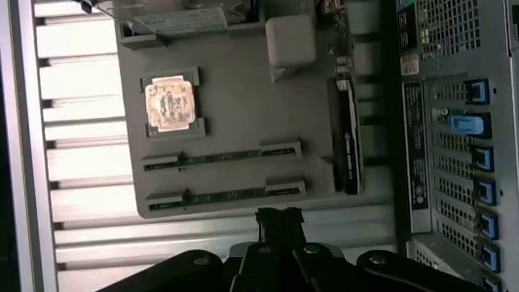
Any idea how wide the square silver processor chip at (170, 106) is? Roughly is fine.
~4 centimetres.
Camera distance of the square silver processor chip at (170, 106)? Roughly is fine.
~35 centimetres.
